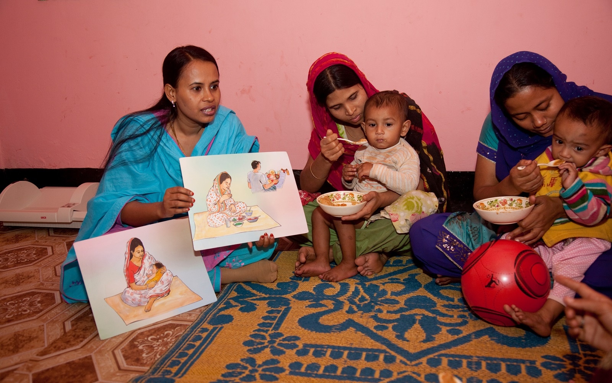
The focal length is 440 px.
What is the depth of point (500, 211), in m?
1.79
